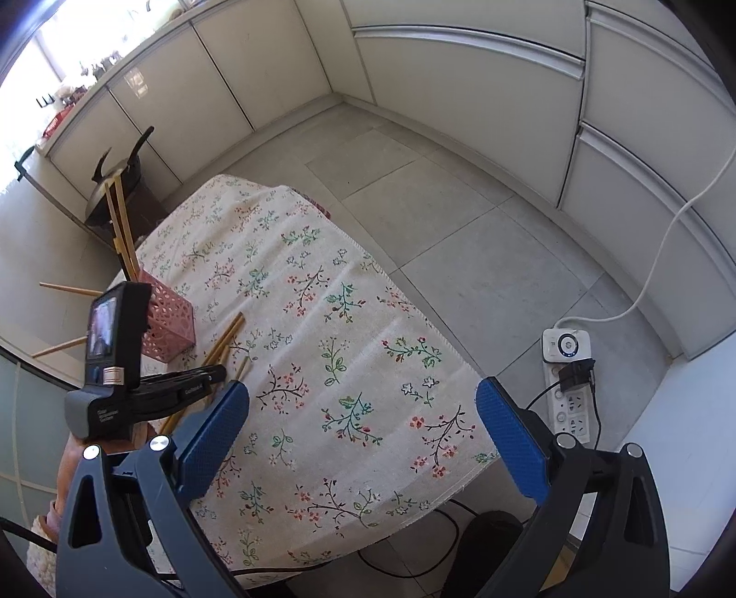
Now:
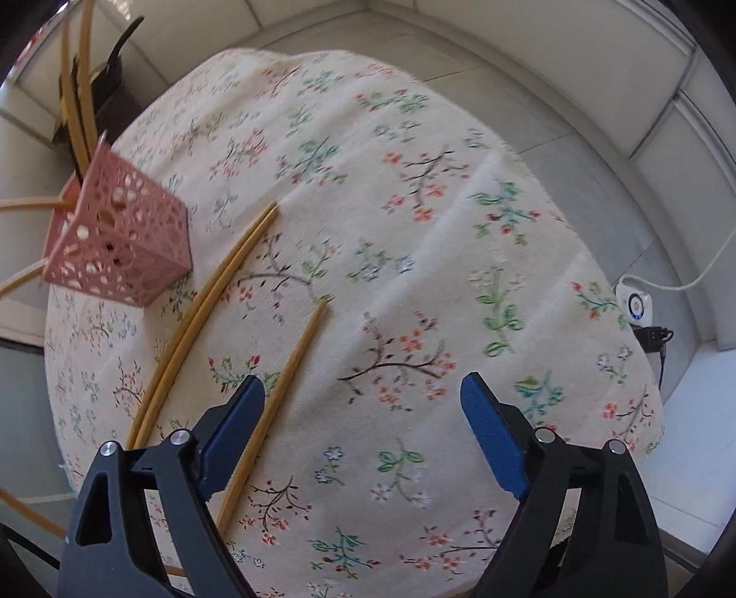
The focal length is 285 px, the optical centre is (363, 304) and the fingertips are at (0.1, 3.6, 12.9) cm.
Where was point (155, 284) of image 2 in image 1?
[174, 349]
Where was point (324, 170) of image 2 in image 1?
[259, 289]
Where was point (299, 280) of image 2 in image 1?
[244, 350]
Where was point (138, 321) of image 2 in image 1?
[163, 371]
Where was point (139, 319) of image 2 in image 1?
[164, 369]
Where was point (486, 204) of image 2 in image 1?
[333, 301]
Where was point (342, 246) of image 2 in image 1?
[263, 331]
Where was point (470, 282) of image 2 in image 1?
[318, 346]
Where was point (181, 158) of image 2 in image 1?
[188, 271]
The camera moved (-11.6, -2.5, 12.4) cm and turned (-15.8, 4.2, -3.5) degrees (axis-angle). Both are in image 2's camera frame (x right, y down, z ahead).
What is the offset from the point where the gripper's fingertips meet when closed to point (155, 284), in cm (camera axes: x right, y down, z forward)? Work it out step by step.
In image 1: (174, 349)
Lens distortion: too large to triangulate
Depth by eye ~ 16.5 cm
Right of the camera ~ -15.1 cm
Down from the camera ~ -1.4 cm
From the fingertips = (right, down, depth) - fingertips = (-15.1, -1.4, 16.5) - (0.1, 3.6, 12.9) = (-15.2, -5.0, 3.6) cm
If I closed now, would that point be between the fingertips? no
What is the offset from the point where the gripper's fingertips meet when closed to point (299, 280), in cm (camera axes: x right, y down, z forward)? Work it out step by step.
In image 1: (244, 350)
Lens distortion: too large to triangulate
Depth by eye ~ 15.5 cm
Right of the camera = (x - centre x) * depth / focal length = (299 - 363) * 15.5 / 285 = -3.5 cm
Down from the camera = (y - centre y) * depth / focal length = (280 - 304) * 15.5 / 285 = -1.3 cm
From the fingertips = (right, down, depth) - fingertips = (-3.5, -1.3, 15.5) - (0.1, 3.6, 12.9) = (-3.6, -4.9, 2.6) cm
If I closed now, would that point be between the fingertips? no
